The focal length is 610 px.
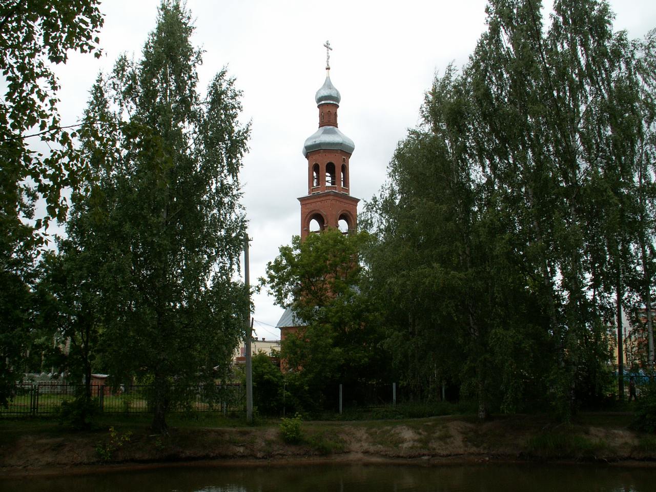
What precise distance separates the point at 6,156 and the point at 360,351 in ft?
73.0

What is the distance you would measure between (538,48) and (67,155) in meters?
20.1

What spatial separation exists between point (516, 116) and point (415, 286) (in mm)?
7475

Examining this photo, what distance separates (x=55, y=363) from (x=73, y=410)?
2.35 meters

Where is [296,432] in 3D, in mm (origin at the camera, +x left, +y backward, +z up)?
(1158, -22422, -6846)

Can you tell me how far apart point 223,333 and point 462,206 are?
411 inches

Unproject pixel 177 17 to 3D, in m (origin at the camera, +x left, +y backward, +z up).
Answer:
(5.74, -23.22, 8.69)

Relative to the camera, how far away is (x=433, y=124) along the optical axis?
25344 millimetres

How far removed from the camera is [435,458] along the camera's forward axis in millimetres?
22016

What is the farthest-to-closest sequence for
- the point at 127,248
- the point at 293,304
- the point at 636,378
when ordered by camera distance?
1. the point at 293,304
2. the point at 636,378
3. the point at 127,248

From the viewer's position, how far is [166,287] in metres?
20.5

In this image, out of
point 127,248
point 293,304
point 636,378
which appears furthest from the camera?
point 293,304

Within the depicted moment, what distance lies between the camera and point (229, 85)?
23797 mm

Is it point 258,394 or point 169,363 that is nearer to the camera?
point 169,363

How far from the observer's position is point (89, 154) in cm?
1154

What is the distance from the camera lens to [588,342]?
21703 millimetres

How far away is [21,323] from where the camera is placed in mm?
21141

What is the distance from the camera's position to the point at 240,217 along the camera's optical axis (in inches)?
925

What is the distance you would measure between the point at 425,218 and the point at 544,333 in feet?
19.6

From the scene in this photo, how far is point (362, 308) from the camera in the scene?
103 ft

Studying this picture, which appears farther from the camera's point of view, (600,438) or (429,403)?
(429,403)

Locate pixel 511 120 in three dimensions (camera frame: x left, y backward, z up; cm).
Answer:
(-695, -2309, 476)

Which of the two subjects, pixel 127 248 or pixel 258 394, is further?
pixel 258 394
